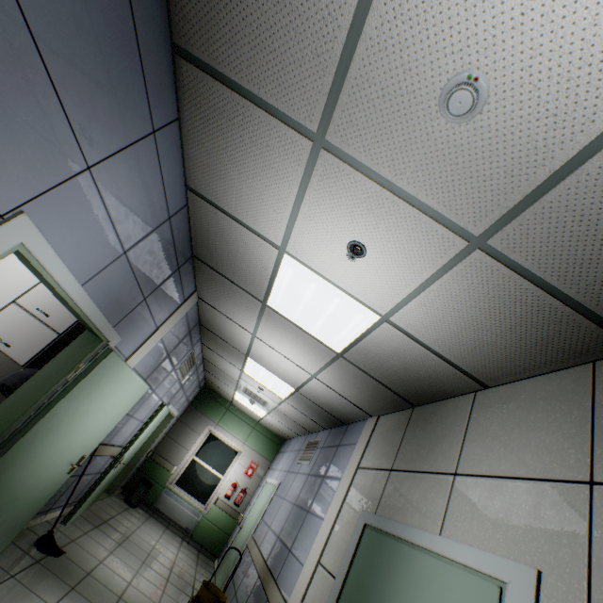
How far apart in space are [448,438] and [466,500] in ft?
1.86

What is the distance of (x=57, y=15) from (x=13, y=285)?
2.95 m

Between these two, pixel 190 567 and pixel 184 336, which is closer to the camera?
pixel 184 336

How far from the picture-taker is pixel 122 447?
17.6 feet

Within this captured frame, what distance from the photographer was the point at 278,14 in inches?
51.4

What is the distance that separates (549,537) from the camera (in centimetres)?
142

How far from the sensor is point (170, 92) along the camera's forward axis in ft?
6.15

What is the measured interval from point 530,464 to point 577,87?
1.83 m

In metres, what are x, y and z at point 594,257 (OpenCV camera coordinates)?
(1.31, -0.20, 1.35)

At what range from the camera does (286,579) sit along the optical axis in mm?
3531

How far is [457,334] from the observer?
2.14 metres

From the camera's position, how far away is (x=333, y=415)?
501 centimetres

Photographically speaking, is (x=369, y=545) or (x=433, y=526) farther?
(x=369, y=545)

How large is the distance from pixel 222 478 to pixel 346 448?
229 inches

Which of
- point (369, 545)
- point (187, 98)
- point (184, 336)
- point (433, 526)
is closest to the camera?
point (187, 98)

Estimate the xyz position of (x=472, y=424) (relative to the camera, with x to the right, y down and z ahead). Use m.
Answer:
(1.32, 0.95, 2.33)

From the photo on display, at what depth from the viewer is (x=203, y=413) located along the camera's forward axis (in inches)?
356

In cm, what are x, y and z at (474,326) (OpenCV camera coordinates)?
(115, 17, 201)

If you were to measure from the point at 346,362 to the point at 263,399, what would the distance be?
3.73 meters

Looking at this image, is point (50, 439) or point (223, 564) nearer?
point (50, 439)

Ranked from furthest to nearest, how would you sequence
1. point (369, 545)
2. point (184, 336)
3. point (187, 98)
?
1. point (184, 336)
2. point (369, 545)
3. point (187, 98)

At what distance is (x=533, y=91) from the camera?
1074 mm

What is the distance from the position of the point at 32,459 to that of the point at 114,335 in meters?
1.27
